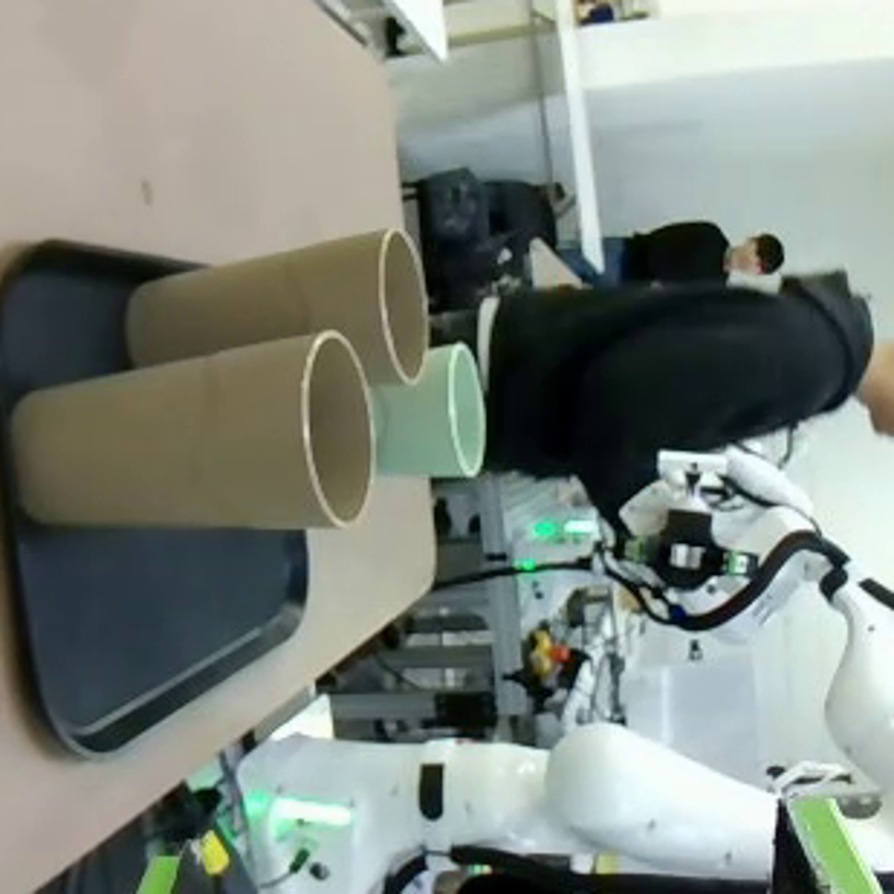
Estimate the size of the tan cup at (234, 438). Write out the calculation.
Real span ≈ 16.8 cm
Edge pixels: (16, 458), (371, 426)
Span in pixels = √((371 − 16)² + (458 − 426)²) = 356 px
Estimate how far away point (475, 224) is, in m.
3.48
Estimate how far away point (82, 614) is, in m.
0.52
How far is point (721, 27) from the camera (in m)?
3.85
